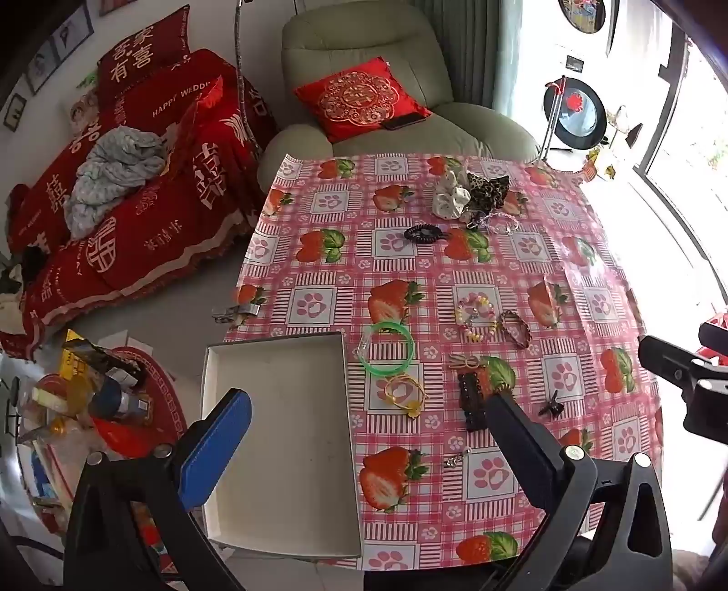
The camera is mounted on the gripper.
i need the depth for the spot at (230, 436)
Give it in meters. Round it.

0.09 meters.

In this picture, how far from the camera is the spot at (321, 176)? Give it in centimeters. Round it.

Approximately 59 centimeters.

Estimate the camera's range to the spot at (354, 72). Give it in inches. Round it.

Around 33 inches.

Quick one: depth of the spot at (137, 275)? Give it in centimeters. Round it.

About 100 centimeters from the camera.

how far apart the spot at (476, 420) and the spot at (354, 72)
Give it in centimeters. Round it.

That's roughly 125 centimeters.

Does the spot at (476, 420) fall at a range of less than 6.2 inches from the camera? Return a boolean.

False

